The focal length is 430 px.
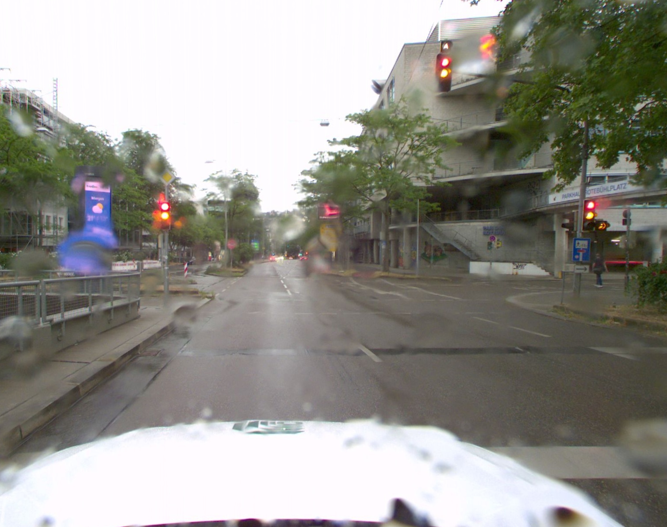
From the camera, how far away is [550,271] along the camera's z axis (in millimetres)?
37329

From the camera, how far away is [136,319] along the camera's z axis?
9287mm

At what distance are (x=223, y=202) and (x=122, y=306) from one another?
136 feet

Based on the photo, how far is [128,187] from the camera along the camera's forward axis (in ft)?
158

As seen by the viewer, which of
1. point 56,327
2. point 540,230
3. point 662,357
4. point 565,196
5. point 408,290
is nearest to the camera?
point 56,327

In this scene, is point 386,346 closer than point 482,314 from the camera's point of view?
Yes

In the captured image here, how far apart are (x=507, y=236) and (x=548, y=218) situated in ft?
14.1

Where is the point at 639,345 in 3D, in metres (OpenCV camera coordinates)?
(5.27, 1.41, 8.64)

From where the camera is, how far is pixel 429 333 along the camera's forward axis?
9.34m

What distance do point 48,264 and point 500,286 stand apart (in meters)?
32.8

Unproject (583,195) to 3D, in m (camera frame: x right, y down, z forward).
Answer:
(15.12, -4.20, 29.71)

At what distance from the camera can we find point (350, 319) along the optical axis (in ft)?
37.2

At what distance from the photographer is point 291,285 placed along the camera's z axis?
83.5 feet

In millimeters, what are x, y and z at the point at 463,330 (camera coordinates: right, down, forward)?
(2698, 1416, 9912)

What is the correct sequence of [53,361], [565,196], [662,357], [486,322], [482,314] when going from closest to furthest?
[53,361] → [662,357] → [486,322] → [482,314] → [565,196]

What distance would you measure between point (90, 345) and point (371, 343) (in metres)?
4.90

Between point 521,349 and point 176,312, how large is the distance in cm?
772

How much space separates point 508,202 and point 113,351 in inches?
1803

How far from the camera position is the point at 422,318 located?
460 inches

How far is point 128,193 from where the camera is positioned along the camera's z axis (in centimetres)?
4690

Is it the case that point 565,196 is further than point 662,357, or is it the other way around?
point 565,196

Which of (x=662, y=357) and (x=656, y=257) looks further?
(x=656, y=257)

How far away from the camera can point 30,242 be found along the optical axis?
3866cm
